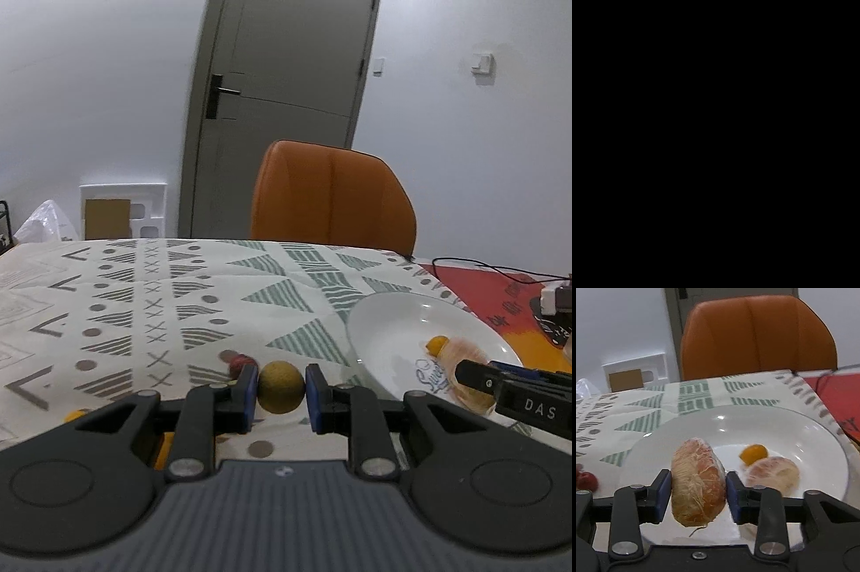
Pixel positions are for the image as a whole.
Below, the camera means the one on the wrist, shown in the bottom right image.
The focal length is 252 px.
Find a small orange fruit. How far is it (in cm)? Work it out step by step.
Location: (753, 454)
Edge pixels: (741, 459), (765, 447)
Span in the image = √((765 - 741)² + (459 - 447)²) = 27 px
Actual span ≈ 2.7 cm
Depth = focal length · actual span / span in the image = 252 · 2.7 / 27 = 25.2 cm
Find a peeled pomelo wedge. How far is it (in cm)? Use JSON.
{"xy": [696, 482], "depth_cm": 12.4}
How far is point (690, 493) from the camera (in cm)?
12.0
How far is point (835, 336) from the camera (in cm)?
115.4
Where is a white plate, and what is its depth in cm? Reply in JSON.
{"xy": [820, 435], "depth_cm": 23.0}
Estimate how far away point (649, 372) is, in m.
1.722
